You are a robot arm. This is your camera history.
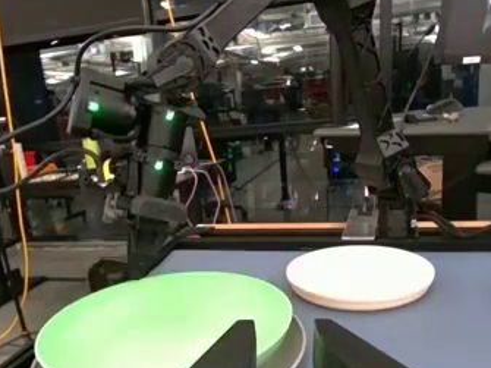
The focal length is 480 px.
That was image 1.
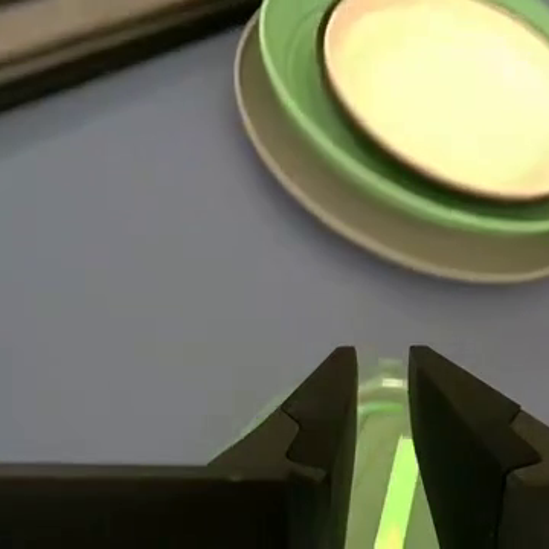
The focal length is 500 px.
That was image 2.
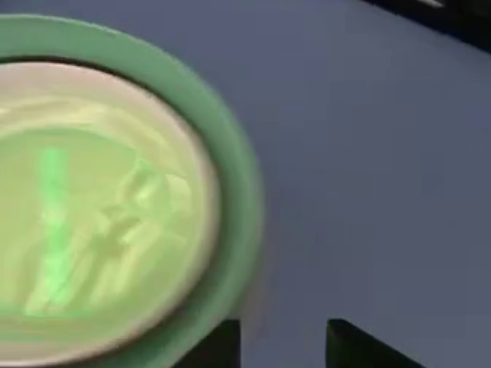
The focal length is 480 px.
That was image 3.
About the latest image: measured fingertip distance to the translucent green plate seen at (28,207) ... 19.8 centimeters
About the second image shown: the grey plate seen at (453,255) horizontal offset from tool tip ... 5.3 centimeters right
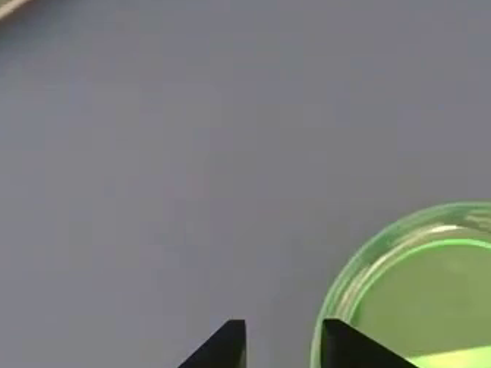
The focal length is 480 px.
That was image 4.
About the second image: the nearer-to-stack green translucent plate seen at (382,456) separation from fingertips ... 12.2 centimeters
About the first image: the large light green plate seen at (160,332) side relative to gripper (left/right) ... left
